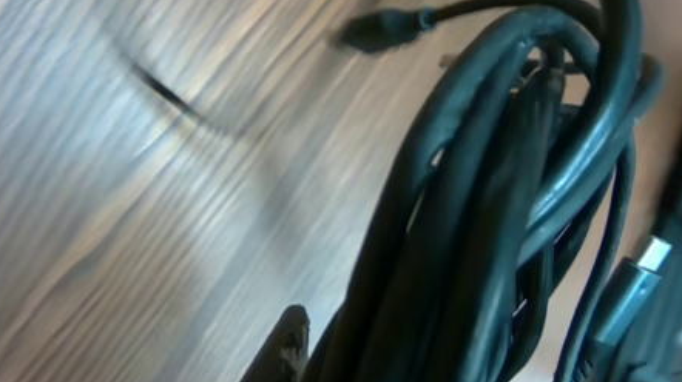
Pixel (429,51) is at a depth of 33.3 cm.
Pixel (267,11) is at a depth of 28.6 cm.
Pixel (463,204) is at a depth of 7.1 cm.
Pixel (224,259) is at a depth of 27.8 cm.
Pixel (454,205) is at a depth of 7.1 cm.
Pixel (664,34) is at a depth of 44.0 cm.
